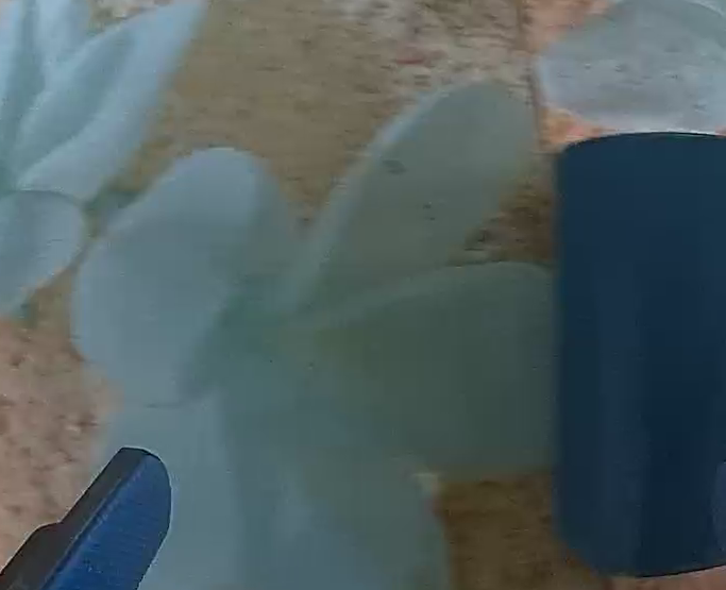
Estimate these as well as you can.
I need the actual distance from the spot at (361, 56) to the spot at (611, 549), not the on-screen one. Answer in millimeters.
177
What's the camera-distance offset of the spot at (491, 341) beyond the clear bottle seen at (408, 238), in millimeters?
clear bottle not found
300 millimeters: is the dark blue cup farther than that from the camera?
no
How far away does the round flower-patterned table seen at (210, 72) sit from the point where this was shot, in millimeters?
222
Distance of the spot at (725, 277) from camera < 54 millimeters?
no
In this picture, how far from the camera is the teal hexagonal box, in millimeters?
teal hexagonal box not found
